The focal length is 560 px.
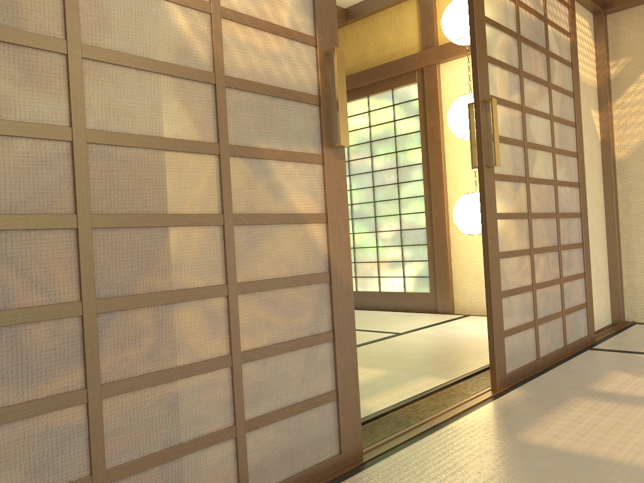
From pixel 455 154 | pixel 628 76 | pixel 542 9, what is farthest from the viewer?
pixel 455 154

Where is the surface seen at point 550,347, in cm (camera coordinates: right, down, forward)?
(120, 56, 293)

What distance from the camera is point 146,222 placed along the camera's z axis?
1.27 metres

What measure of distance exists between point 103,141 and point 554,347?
258 cm

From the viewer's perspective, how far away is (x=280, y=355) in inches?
61.1

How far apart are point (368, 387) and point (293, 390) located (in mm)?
1124

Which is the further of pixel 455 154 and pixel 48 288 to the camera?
pixel 455 154

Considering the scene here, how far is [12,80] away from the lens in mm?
1079

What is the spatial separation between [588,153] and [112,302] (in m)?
3.55

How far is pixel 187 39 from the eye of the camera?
4.52 feet

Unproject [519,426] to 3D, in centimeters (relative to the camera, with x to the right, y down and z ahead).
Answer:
(70, 66, 198)

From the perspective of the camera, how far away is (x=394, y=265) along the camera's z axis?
5.42 meters

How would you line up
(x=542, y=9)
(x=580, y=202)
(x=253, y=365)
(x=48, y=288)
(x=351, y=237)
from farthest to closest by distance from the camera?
(x=351, y=237), (x=580, y=202), (x=542, y=9), (x=253, y=365), (x=48, y=288)

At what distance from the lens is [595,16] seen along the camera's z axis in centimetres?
400

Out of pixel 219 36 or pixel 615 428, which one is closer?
pixel 219 36

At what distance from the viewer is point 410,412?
88.1 inches

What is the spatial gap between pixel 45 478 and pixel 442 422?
4.65 feet

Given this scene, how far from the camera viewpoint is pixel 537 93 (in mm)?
2959

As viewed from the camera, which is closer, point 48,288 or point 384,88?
point 48,288

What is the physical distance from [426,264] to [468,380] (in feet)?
8.32

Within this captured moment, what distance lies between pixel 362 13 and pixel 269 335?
184 inches

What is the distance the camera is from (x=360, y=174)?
5.67m

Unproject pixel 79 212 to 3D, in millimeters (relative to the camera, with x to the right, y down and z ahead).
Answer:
(-503, -61, 1156)
